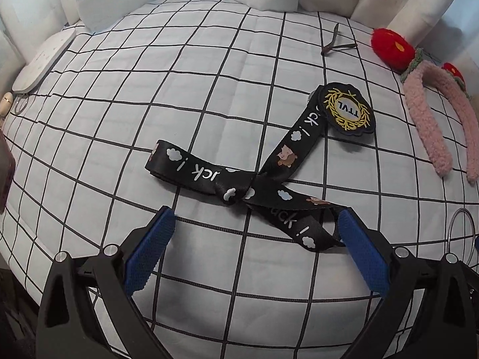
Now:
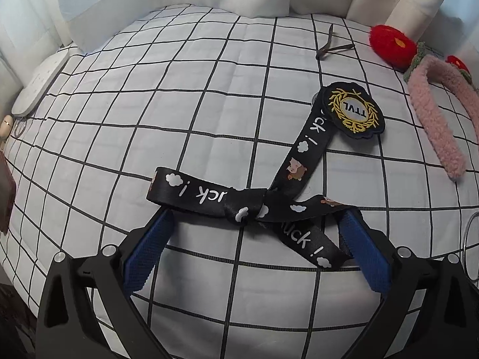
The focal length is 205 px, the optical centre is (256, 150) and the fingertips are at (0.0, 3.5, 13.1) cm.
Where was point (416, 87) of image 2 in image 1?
[411, 88]
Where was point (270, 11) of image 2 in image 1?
[280, 5]
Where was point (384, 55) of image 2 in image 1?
[384, 56]
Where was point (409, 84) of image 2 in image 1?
[405, 86]
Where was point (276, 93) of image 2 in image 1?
[284, 83]
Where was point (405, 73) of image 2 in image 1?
[402, 75]
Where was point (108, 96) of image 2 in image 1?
[119, 75]
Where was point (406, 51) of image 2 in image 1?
[405, 55]
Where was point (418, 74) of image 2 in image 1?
[414, 77]
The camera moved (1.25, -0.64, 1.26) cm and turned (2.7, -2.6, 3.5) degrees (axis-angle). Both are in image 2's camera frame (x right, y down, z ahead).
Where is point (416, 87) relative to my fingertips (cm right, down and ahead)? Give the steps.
Same point in image 1: (411, 88)
Lens distortion: too large to triangulate
Depth ~ 14.5 cm
Right of the camera ~ 15.3 cm
Down from the camera ~ -6.0 cm
Offset = (right, down, depth) - fingertips = (15.3, -6.0, 14.5) - (0.0, 3.5, 13.1) = (15.3, -9.5, 1.4) cm
Would the fingertips close on that exact spot? no
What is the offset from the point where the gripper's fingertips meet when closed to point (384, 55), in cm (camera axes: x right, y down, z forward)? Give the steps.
Same point in image 1: (384, 56)
Lens distortion: too large to triangulate
Depth ~ 17.5 cm
Right of the camera ~ 14.1 cm
Down from the camera ~ -10.5 cm
Offset = (right, down, depth) - fingertips = (14.1, -10.5, 17.5) - (0.0, 3.5, 13.1) = (14.1, -14.0, 4.4) cm
Would the fingertips close on that exact spot? no
